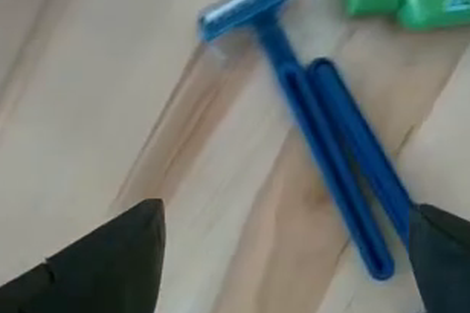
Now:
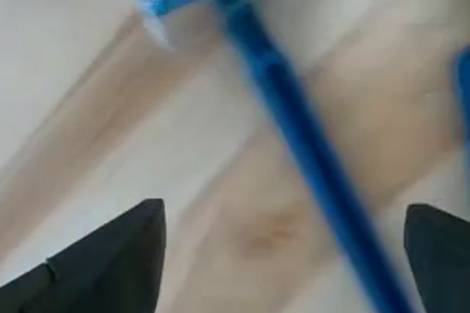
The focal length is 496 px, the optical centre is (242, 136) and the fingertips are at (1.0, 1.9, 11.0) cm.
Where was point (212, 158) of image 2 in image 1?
[272, 141]
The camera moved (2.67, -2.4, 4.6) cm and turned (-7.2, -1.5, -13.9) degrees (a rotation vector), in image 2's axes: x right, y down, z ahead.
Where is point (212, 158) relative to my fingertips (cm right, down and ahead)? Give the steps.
Match in image 1: (272, 141)
Lens distortion: small
Without the rotation = (272, 141) rotated by (7.2, 1.5, 13.9) degrees = (291, 88)
Shift in x = 291 − 212 = 79 px
Pixels from centre = 291 − 242 = 49 px
Depth = (focal length × move right − pixels from centre × move ahead) ÷ shift = (496 × 2.67 − 49 × 4.6) ÷ 79 = (1324.32 − 225.4) ÷ 79 = 1098.92 ÷ 79 = 13.9 cm
Right of the camera = (x − centre x) × depth ÷ focal length = (212 − 242) × 13.9 ÷ 496 = -0.8 cm
Down from the camera = (y − centre y) × depth ÷ focal length = (158 − 136) × 13.9 ÷ 496 = 0.6 cm
Offset = (right, down, depth) − fingertips = (-0.8, 0.6, 13.9) − (1.0, 1.9, 11.0) = (-1.8, -1.3, 2.9) cm
Between the fingers? no
